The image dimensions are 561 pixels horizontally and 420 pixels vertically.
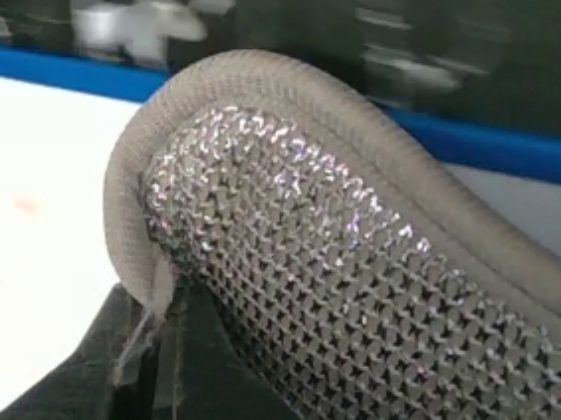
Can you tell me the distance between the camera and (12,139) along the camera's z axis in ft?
0.556

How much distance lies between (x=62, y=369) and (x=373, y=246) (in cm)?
4.7

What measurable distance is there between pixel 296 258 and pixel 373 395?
22 millimetres

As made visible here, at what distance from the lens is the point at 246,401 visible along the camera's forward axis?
0.298 ft

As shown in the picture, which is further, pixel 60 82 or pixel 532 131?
pixel 60 82

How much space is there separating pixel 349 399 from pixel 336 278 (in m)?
0.018

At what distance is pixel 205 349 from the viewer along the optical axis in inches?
4.25

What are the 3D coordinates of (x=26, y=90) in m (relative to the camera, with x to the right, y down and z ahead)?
(-0.050, -0.023, 0.164)

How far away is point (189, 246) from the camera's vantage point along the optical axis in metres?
0.135

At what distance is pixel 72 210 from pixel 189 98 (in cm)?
4.5

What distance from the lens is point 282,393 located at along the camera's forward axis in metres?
0.130

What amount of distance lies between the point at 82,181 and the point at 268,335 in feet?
0.179

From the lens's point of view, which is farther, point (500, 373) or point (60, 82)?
point (60, 82)

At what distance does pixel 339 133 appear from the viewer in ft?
0.404

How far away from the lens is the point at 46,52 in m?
0.161

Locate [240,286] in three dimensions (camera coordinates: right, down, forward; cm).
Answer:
(-0.6, 1.2, 13.2)

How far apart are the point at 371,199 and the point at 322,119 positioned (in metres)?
0.013

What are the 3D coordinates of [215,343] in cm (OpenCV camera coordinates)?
(-0.9, 1.7, 11.1)

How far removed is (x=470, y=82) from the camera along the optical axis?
0.407 ft

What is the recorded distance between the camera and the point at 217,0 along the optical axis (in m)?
0.141
